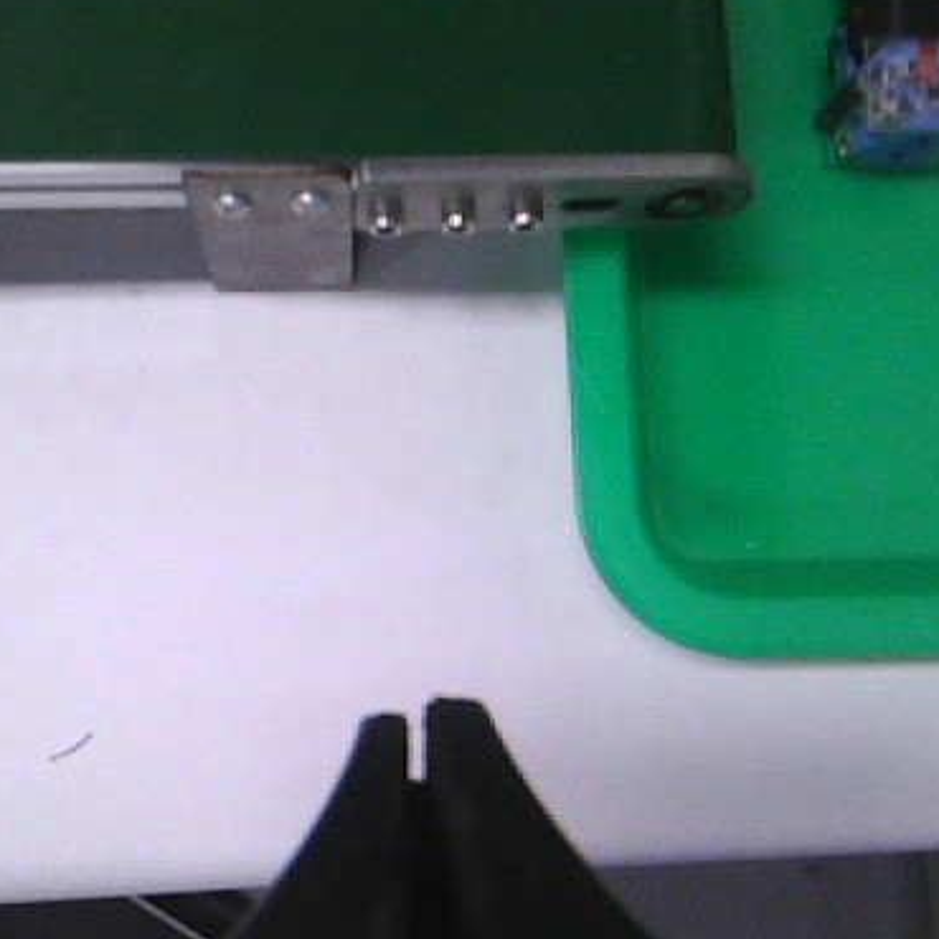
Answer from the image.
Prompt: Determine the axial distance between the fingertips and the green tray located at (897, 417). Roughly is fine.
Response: 19 centimeters

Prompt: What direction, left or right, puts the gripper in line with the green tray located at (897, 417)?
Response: right

